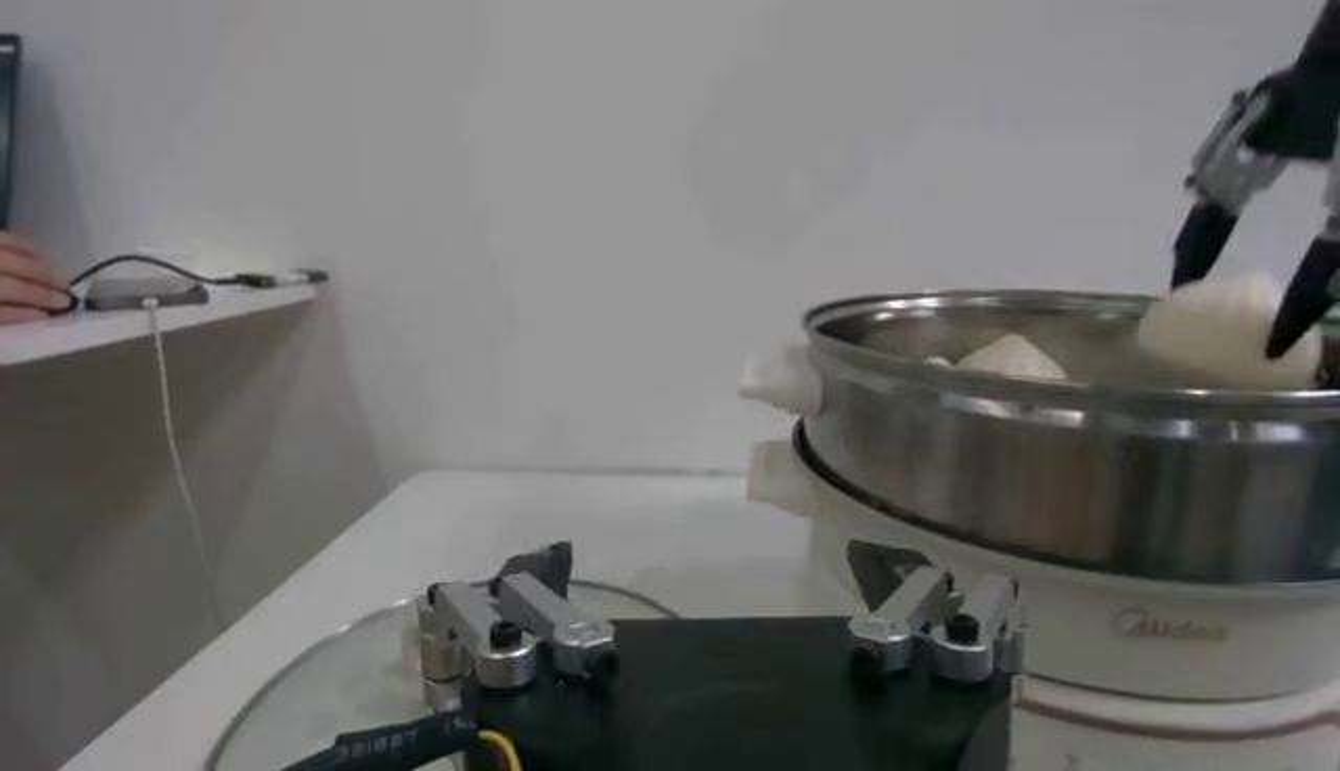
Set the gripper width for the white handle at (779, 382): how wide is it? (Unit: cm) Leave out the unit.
4.1
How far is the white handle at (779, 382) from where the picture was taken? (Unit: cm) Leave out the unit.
36.7
